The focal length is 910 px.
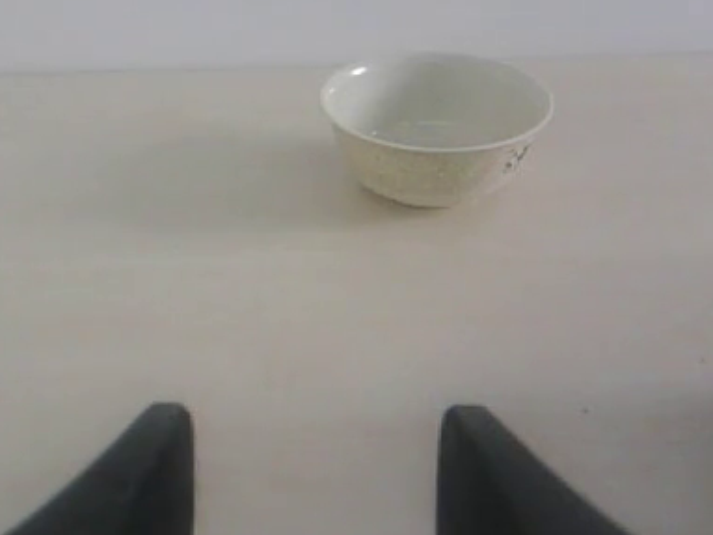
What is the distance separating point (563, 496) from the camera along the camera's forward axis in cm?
9.1

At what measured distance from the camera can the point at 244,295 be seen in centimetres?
44.5

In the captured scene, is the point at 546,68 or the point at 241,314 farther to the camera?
the point at 546,68

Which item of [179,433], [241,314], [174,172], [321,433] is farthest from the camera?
[174,172]

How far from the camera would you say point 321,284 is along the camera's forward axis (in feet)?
1.49

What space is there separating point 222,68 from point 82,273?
10.41 inches

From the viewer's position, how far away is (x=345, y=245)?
482mm

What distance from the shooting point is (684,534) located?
331mm

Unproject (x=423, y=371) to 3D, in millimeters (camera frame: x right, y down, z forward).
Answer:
(29, 45, 400)

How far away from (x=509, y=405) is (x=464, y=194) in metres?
0.14

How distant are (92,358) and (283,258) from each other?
0.11 meters

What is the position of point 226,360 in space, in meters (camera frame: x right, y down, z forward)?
(-0.058, 0.041, 0.405)

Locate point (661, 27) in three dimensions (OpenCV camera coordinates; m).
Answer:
(0.226, -0.178, 0.688)

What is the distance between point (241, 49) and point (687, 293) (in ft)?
1.21

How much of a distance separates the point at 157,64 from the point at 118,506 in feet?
2.03

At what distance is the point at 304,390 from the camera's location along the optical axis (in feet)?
1.28

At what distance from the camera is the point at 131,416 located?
376 mm

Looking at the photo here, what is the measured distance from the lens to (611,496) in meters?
0.34

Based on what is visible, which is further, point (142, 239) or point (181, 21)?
point (181, 21)

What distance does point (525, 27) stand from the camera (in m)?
0.68

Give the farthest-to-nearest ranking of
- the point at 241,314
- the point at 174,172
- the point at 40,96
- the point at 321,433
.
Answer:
the point at 40,96 > the point at 174,172 > the point at 241,314 > the point at 321,433

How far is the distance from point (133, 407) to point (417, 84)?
279mm
